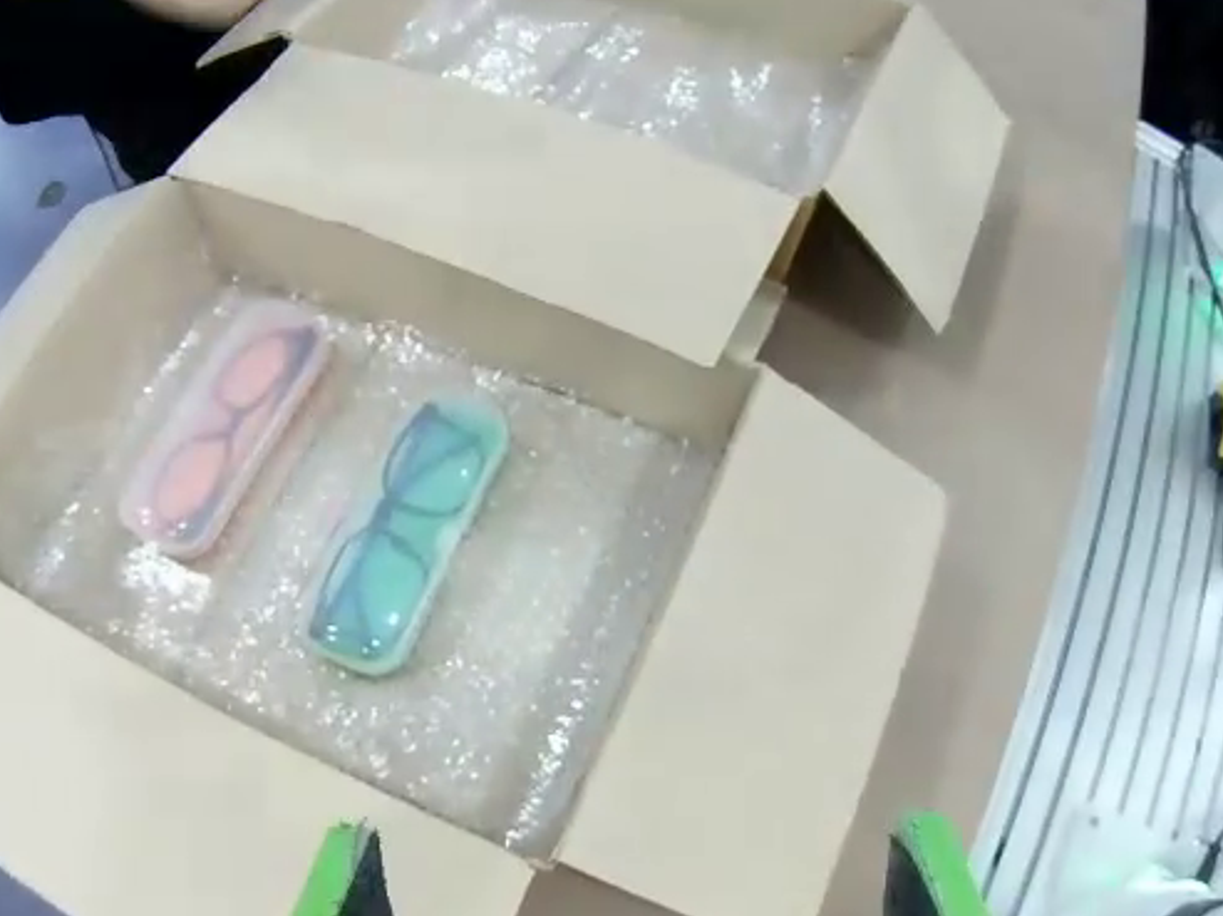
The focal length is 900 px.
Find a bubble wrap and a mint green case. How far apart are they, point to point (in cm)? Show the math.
Bubble wrap: at (484, 733), depth: about 45.4 cm
Mint green case: at (390, 554), depth: about 45.1 cm
Difference across the image: about 10.4 cm
Depth difference = 45.4 - 45.1 = 0.3 cm
Total distance = sqrt(difference across the image^2 + depth difference^2) = sqrt(10.4^2 + 0.3^2) = 10.4 cm
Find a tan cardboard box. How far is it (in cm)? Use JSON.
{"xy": [147, 812], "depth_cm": 34.6}
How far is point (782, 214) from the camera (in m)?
0.444
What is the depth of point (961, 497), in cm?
51.4
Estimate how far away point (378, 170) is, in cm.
45.3
